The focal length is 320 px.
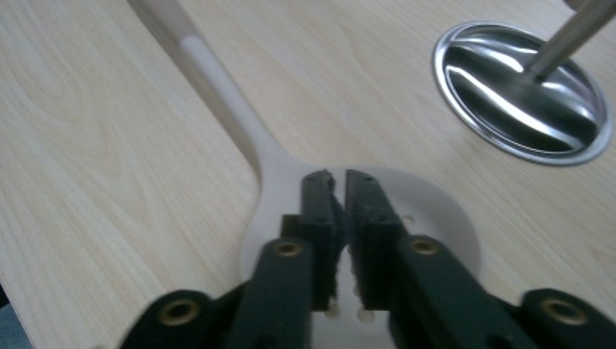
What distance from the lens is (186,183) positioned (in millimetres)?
175

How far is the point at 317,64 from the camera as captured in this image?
0.756 feet

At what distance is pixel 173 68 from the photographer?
0.210 metres

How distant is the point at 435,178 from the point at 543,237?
0.072m

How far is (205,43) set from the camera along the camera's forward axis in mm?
224

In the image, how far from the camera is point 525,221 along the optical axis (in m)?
0.195

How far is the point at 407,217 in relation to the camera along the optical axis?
18.5cm

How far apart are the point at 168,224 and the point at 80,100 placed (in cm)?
9.8

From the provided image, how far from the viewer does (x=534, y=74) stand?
0.814 feet

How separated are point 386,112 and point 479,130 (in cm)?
6.6

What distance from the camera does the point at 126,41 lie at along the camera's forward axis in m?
0.215

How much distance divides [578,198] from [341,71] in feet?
0.591

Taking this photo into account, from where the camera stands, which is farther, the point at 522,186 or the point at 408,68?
the point at 408,68

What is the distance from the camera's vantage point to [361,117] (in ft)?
0.701

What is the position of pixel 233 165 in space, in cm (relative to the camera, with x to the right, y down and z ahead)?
(-4.3, -0.5, 18.4)

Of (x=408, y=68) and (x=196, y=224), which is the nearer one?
(x=196, y=224)

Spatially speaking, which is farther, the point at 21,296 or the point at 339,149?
the point at 339,149

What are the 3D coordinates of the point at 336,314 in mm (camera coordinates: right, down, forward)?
(13, 66, 150)

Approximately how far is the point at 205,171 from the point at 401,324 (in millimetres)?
140

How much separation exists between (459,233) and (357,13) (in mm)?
191

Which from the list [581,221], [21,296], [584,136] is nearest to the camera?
[21,296]

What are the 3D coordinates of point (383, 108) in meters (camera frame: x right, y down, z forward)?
(0.052, -0.046, 0.220)

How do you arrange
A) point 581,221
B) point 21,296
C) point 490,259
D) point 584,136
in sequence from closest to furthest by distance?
point 21,296
point 490,259
point 581,221
point 584,136
